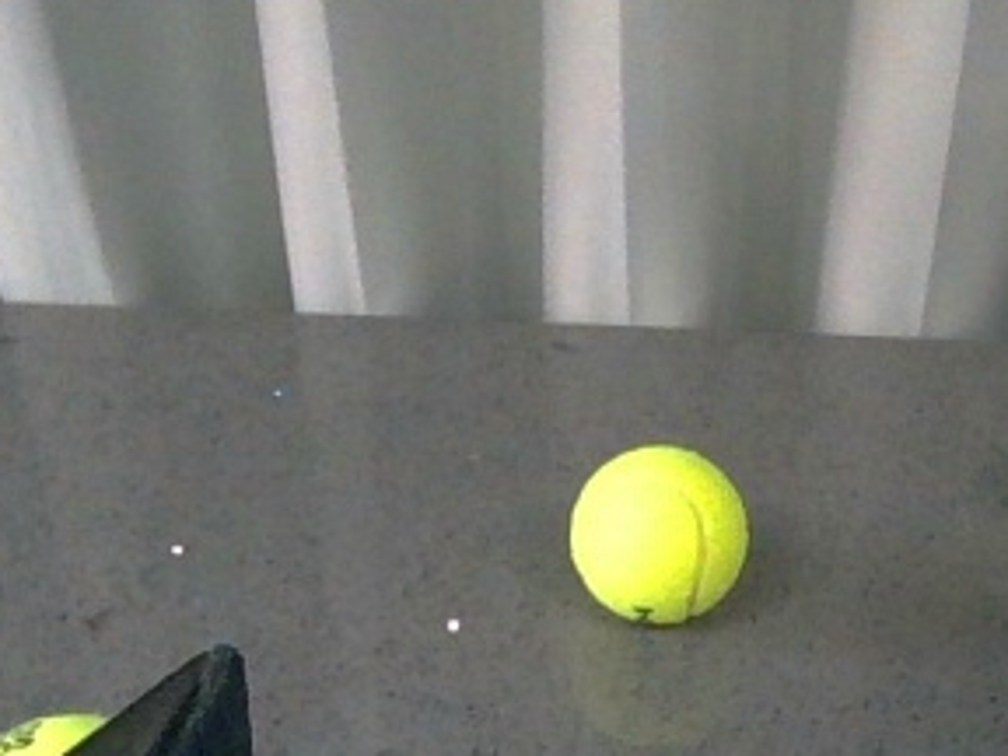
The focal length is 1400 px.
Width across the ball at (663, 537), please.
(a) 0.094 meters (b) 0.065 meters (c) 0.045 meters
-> (b) 0.065 meters
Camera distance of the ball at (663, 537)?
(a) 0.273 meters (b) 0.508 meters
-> (b) 0.508 meters
